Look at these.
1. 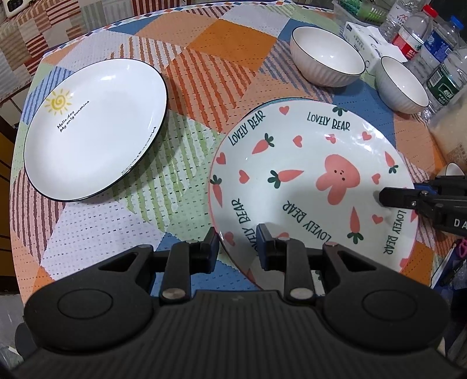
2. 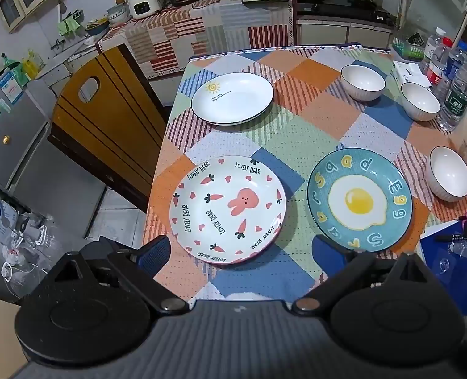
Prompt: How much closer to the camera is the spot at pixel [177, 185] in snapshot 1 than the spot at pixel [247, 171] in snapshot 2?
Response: 20.7 cm

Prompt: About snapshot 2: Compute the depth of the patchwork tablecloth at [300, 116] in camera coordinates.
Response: 49.2 cm

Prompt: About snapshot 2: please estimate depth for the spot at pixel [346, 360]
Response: 3.7 cm

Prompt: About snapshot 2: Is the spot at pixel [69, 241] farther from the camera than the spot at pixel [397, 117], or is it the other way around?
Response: the spot at pixel [69, 241]

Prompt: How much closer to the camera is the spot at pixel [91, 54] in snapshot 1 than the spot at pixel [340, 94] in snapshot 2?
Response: 23.1 cm

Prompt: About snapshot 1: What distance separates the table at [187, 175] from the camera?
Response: 22.0 cm

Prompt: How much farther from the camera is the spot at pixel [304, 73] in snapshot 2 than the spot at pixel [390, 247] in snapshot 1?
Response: 41.7 cm

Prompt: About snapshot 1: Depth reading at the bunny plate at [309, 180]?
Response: 19.7 cm

